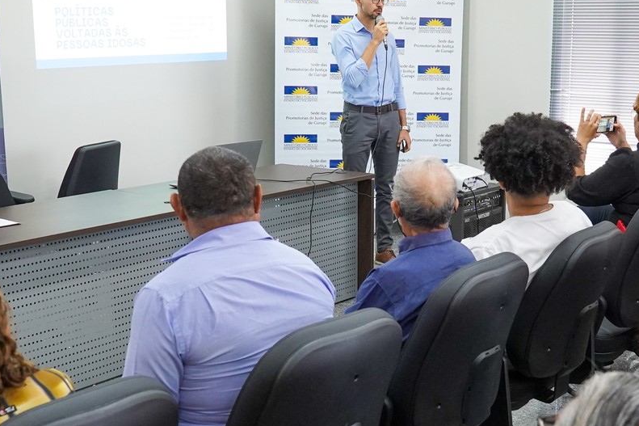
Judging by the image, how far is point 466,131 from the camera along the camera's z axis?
24.3 ft

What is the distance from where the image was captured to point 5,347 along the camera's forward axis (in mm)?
1745

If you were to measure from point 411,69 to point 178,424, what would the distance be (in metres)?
5.39

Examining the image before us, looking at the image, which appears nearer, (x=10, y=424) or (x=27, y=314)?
(x=10, y=424)

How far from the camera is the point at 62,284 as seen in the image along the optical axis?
3.85 metres

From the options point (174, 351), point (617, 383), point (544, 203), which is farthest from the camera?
point (544, 203)

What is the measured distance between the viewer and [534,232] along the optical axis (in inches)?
119

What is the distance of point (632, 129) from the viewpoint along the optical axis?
6787 millimetres

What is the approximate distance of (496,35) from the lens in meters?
7.18

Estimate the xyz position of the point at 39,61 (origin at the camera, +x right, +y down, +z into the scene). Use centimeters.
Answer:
(-166, -89, 593)

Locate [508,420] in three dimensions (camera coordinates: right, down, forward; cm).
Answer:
(55, 60, 276)

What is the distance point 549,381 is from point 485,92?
15.1ft

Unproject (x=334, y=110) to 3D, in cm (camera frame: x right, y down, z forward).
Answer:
(11, -74, 710)

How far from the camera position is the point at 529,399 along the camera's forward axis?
118 inches

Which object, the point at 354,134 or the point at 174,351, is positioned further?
the point at 354,134

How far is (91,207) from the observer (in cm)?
429

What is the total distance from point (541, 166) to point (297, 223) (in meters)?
2.06

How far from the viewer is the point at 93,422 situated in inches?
58.0

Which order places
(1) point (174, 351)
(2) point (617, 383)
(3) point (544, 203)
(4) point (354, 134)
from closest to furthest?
(2) point (617, 383), (1) point (174, 351), (3) point (544, 203), (4) point (354, 134)

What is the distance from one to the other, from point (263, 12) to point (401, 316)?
16.6 feet

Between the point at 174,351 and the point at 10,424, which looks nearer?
the point at 10,424

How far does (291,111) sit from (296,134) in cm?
17

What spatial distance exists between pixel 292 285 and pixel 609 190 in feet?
7.10
